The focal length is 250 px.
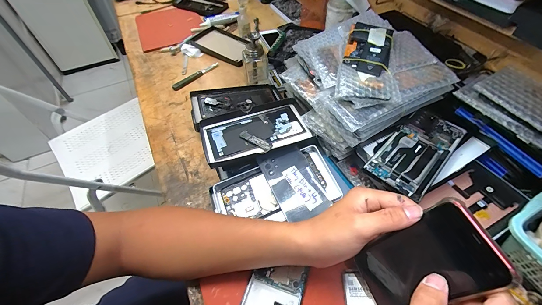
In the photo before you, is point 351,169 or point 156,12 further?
point 156,12

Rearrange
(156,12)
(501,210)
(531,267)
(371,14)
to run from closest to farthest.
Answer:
1. (531,267)
2. (501,210)
3. (371,14)
4. (156,12)

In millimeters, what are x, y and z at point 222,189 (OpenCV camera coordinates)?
(-79, 60, 405)

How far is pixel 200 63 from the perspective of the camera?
656 millimetres

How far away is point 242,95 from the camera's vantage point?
53.1cm

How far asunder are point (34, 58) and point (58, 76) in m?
0.134

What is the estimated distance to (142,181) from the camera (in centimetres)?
79.8

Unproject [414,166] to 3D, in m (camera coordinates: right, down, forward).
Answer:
(0.189, 0.018, 0.331)

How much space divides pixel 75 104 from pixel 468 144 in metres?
1.854

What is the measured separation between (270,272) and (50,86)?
174.0cm

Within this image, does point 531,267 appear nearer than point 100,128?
Yes

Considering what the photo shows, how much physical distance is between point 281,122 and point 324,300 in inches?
10.82

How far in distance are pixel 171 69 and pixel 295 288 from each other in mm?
569

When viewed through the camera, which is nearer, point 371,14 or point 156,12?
point 371,14

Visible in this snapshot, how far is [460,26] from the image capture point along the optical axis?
43.9cm

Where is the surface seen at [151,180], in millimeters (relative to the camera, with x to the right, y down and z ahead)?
(-385, 89, 809)

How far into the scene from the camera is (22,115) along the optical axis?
43.56 inches

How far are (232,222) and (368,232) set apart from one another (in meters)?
0.157

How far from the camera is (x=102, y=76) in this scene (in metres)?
1.630

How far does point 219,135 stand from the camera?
17.12 inches

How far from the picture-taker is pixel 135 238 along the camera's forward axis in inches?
11.94

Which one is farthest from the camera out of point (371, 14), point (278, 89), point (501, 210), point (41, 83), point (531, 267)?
point (41, 83)

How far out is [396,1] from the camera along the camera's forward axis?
0.521 meters
